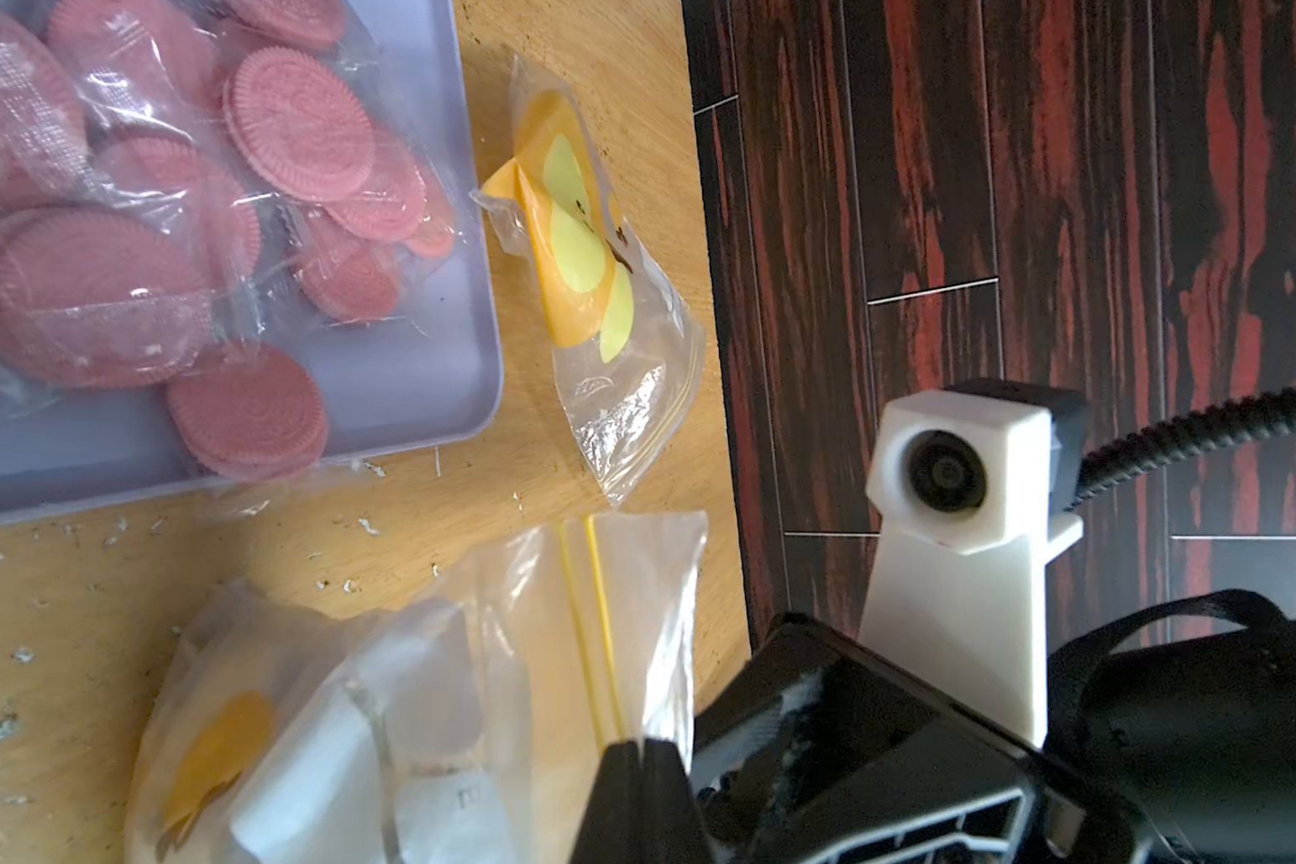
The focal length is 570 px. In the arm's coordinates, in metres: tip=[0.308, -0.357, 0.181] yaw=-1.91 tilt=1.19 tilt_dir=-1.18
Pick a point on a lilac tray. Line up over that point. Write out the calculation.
Lilac tray: at (64, 459)
Spot straight below the gripper: (166, 687)
Gap right in the picture ≈ -0.030 m
Gap up in the picture ≈ 0.061 m
Picture right, in the arm's axes = (cos(yaw), sin(yaw)) = (cos(-1.91), sin(-1.91)) = (-0.333, -0.943)
Picture up, in the arm's axes = (-sin(yaw), cos(yaw)) = (0.943, -0.333)
Move = gap right × picture right + gap up × picture up = -0.030 × (-0.333, -0.943) + 0.061 × (0.943, -0.333) = (0.068, 0.008) m
Goal = tip + move = (0.308, -0.357) + (0.068, 0.008) = (0.376, -0.349) m
Distance to move = √(0.068² + 0.008²) = 0.068 m
Already lined up (within 0.02 m)? 0.068 ≥ 0.02, so no
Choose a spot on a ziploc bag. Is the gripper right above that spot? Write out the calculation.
Ziploc bag: at (629, 337)
Spot straight below the gripper: (166, 687)
Gap right in the picture ≈ 0.177 m
Gap up in the picture ≈ 0.154 m
Picture right, in the arm's axes = (cos(yaw), sin(yaw)) = (cos(-1.91), sin(-1.91)) = (-0.333, -0.943)
Picture up, in the arm's axes = (-sin(yaw), cos(yaw)) = (0.943, -0.333)
Move = gap right × picture right + gap up × picture up = 0.177 × (-0.333, -0.943) + 0.154 × (0.943, -0.333) = (0.086, -0.218) m
Goal = tip + move = (0.308, -0.357) + (0.086, -0.218) = (0.394, -0.575) m
Distance to move = √(0.086² + (-0.218)²) = 0.234 m
Lined up (within 0.02 m)? 0.234 ≥ 0.02, so no
